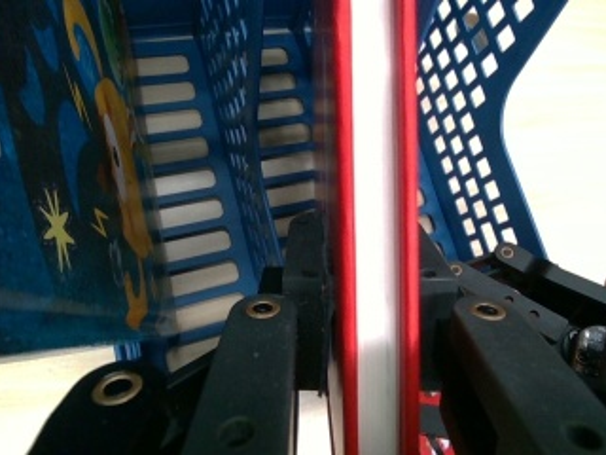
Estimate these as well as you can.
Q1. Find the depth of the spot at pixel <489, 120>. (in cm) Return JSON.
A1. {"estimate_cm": 27.2}

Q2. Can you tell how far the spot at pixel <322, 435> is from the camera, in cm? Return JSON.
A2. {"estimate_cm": 27.9}

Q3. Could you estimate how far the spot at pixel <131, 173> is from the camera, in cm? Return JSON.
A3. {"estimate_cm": 19.6}

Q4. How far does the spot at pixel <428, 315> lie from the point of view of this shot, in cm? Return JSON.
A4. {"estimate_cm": 8.0}

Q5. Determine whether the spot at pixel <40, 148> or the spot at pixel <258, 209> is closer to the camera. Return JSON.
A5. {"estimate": "spot at pixel <40, 148>"}

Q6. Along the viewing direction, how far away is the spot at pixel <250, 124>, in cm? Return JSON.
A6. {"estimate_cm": 21.3}

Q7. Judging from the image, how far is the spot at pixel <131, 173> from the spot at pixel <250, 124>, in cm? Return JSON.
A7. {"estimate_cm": 6.3}

